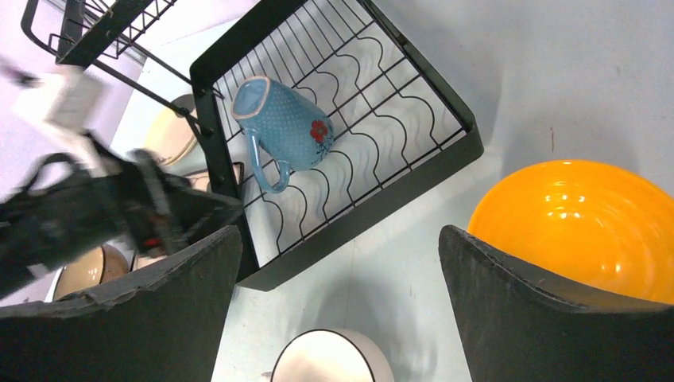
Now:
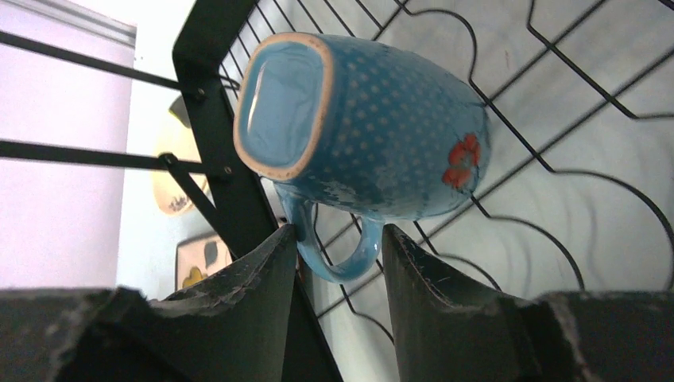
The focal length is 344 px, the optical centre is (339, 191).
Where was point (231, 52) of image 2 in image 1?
[224, 76]
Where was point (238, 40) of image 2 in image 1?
[230, 71]
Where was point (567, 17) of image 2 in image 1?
[367, 82]
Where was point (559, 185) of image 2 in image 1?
[353, 138]
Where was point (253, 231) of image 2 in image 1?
[219, 160]
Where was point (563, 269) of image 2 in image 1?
[348, 167]
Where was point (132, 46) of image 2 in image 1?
[142, 64]
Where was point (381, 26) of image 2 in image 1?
[305, 75]
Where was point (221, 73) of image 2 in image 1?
[214, 86]
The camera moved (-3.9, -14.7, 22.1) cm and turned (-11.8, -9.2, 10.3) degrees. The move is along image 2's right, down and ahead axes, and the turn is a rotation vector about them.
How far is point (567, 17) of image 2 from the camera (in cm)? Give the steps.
Match in image 1: (367, 82)
Lens distortion: small
With the camera's turn undone = (367, 82) rotated by (11.8, 9.2, -10.3) degrees = (400, -15)
Parallax in x = 400 − 567 = -167 px
Pixels from centre = 400 − 339 = 61 px
Depth = (focal length × move right − pixels from centre × move ahead) / parallax = (344 × (-3.9) − 61 × 22.1) / (-167) = (-1341.6 − 1348.1) / (-167) = -2689.7 / (-167) = 16.1 cm
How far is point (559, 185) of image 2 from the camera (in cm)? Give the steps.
Match in image 1: (353, 138)
Lens distortion: small
With the camera's turn undone = (353, 138) rotated by (11.8, 9.2, -10.3) degrees = (394, 54)
Parallax in x = 394 − 559 = -165 px
Pixels from centre = 394 − 339 = 55 px
Depth = (focal length × move right − pixels from centre × move ahead) / parallax = (344 × (-3.9) − 55 × 22.1) / (-165) = (-1341.6 − 1215.5) / (-165) = -2557.1 / (-165) = 15.5 cm
